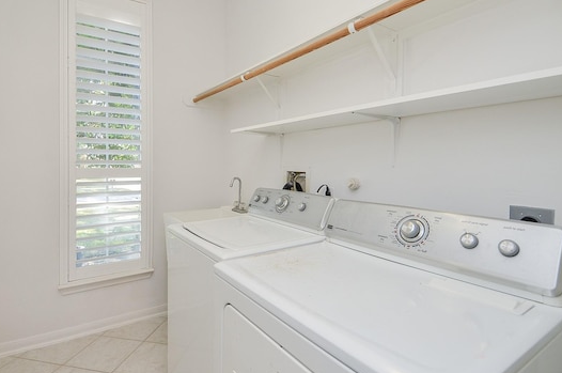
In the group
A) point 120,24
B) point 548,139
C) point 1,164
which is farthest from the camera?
point 120,24

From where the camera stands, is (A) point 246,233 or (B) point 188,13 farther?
(B) point 188,13

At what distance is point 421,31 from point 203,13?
2.05 metres

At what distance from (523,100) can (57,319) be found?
2899mm

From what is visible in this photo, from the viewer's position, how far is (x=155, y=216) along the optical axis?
233 centimetres

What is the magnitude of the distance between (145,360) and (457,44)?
244 cm

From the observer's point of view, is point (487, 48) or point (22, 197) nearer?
point (487, 48)

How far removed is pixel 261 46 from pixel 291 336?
82.8 inches

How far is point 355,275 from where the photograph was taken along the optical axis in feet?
2.98

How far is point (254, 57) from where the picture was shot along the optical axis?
2.27m

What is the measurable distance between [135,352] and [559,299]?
7.35 ft

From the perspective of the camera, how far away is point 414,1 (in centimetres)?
102

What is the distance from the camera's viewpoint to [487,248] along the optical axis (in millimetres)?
839

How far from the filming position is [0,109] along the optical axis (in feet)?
5.61

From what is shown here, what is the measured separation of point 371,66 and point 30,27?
88.0 inches

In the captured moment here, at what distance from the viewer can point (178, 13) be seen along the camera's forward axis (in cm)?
238

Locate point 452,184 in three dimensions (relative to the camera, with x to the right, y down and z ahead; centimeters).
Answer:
(67, -1, 119)

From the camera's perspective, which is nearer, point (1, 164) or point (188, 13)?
point (1, 164)

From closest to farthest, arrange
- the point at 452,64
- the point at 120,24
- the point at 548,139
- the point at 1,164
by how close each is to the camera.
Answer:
1. the point at 548,139
2. the point at 452,64
3. the point at 1,164
4. the point at 120,24

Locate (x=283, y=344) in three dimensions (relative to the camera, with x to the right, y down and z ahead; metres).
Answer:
(0.00, 0.37, 0.68)

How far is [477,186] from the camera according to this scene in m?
1.13

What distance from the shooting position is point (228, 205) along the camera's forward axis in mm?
2587

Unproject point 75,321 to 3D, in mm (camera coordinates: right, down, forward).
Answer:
(-1542, 1005, 2045)
